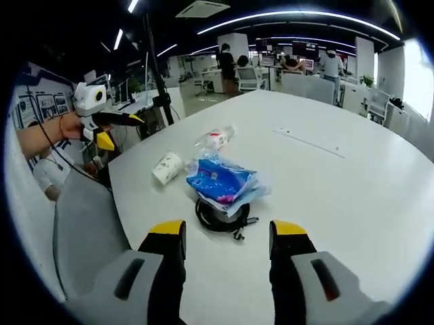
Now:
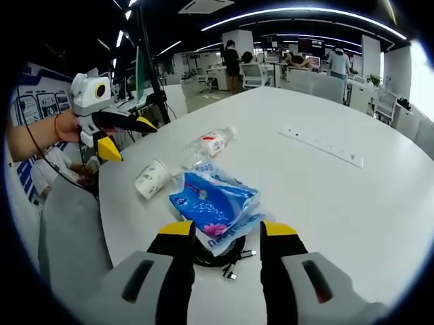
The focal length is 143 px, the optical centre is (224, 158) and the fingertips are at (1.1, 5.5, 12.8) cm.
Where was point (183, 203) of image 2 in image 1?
[198, 183]
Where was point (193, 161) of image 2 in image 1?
[202, 153]
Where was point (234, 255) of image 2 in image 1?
[241, 220]
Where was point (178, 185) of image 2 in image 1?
[190, 172]
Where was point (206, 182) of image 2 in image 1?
[217, 166]
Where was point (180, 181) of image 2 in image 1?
[193, 168]
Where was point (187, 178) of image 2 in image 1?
[201, 163]
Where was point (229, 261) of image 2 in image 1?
[237, 226]
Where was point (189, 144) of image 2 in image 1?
[197, 139]
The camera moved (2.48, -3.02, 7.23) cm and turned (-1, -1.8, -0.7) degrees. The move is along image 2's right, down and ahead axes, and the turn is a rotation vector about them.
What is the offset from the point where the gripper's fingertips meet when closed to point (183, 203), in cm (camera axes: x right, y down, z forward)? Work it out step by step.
Same point in image 1: (198, 183)
Lens distortion: too large to triangulate
Depth ≈ 22.9 cm
Right of the camera ≈ -6.9 cm
Down from the camera ≈ 7.7 cm
From the fingertips = (right, down, depth) − fingertips = (-6.9, 7.7, 22.9) − (1.1, 5.5, 12.8) = (-8.0, 2.2, 10.1) cm
If I closed now, would that point be between the fingertips? no
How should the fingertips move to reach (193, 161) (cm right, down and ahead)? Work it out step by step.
Same point in image 1: (202, 153)
Lens distortion: small
Corrected for the turn = (202, 153) rotated by (1, 1.8, 0.7) degrees = (207, 150)
Disparity in x = 207 − 193 = 14 px
Pixels from centre = 207 − 224 = -17 px
Depth = (focal length × move right − pixels from centre × move ahead) / disparity = (143 × 2.48 − (-17) × 7.23) / 14 = (354.64 − (-122.91)) / 14 = 477.55 / 14 = 34.1 cm
Right of the camera = (x − centre x) × depth / focal length = (193 − 224) × 34.1 / 143 = -7.4 cm
Down from the camera = (y − centre y) × depth / focal length = (161 − 158) × 34.1 / 143 = 0.7 cm
From the fingertips = (right, down, depth) − fingertips = (-7.4, 0.7, 34.1) − (1.1, 5.5, 12.8) = (-8.5, -4.8, 21.3) cm
If I closed now, would that point be between the fingertips? no
